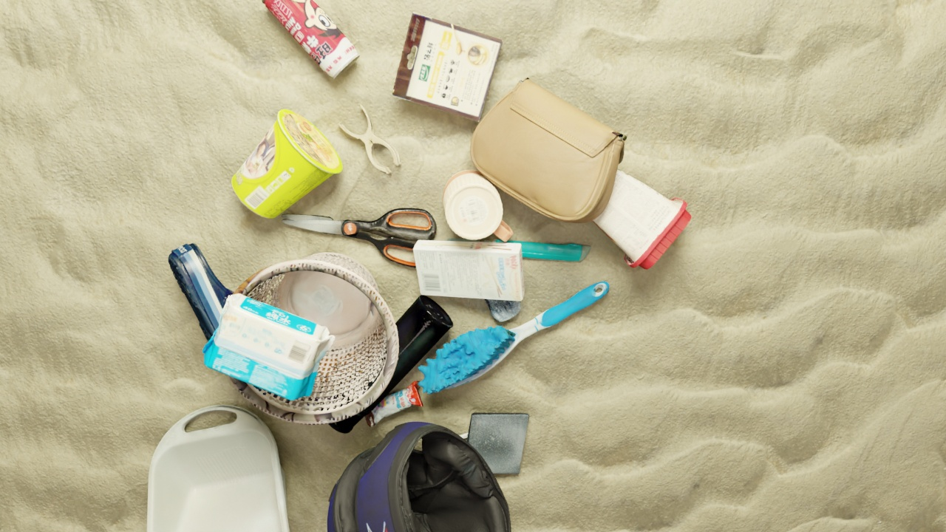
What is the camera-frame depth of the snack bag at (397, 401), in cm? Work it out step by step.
Edges: (365, 417), (420, 395)
True span parallel to the image plane ≈ 9.4 cm
Apparent span = √((420 - 365)² + (417 - 395)²) = 59 px
Focal length ≈ 680 px
Depth = focal length · true span / apparent span = 680 · 9.4 / 59 = 108.3 cm
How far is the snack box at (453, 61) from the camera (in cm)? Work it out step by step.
Edges: (401, 54), (491, 80)
True span parallel to the image plane ≈ 12.8 cm
Apparent span = √((491 - 401)² + (80 - 54)²) = 94 px
Depth = focal length · true span / apparent span = 680 · 12.8 / 94 = 92.6 cm
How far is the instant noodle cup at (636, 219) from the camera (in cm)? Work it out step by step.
Edges: (612, 187), (688, 223)
True span parallel to the image plane ≈ 12.0 cm
Apparent span = √((688 - 612)² + (223 - 187)²) = 84 px
Depth = focal length · true span / apparent span = 680 · 12.0 / 84 = 97.1 cm
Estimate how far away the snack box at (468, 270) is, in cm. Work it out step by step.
Edges: (415, 268), (522, 272)
True span parallel to the image plane ≈ 15.5 cm
Apparent span = √((522 - 415)² + (272 - 268)²) = 107 px
Depth = focal length · true span / apparent span = 680 · 15.5 / 107 = 98.5 cm
